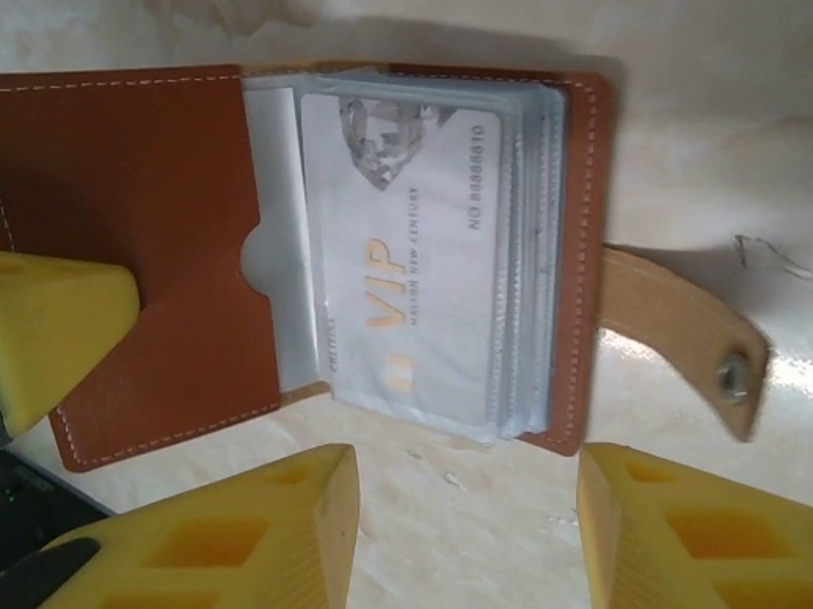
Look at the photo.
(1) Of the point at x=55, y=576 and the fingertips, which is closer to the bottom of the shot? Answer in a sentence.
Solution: The point at x=55, y=576 is closer to the bottom edge than the fingertips.
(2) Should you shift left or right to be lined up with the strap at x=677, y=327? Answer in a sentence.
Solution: Relative to the end effector, the strap at x=677, y=327 falls on the right.
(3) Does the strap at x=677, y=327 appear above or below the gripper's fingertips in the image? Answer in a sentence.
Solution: The strap at x=677, y=327 appears above the gripper's fingertips in the image.
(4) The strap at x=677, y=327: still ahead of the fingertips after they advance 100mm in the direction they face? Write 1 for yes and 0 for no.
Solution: 0
